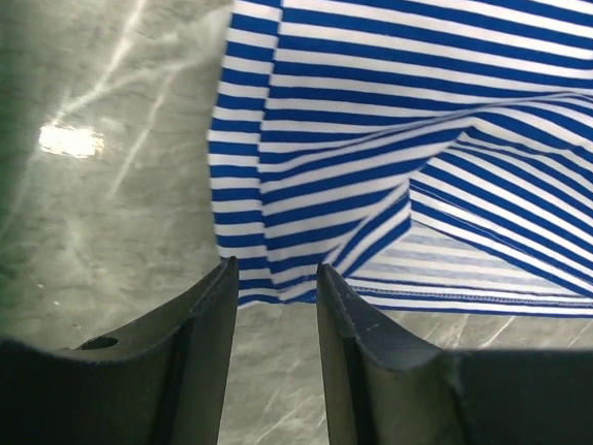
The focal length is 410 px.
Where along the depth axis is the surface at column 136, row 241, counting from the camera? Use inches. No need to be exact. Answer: approx. 7 inches
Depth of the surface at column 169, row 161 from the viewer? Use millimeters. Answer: approx. 169 millimeters
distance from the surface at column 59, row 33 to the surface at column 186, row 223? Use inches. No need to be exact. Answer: approx. 3 inches
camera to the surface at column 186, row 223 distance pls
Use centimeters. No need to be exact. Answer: approx. 18 centimeters
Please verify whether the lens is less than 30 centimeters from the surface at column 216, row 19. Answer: yes
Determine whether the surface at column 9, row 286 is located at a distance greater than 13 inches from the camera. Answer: no
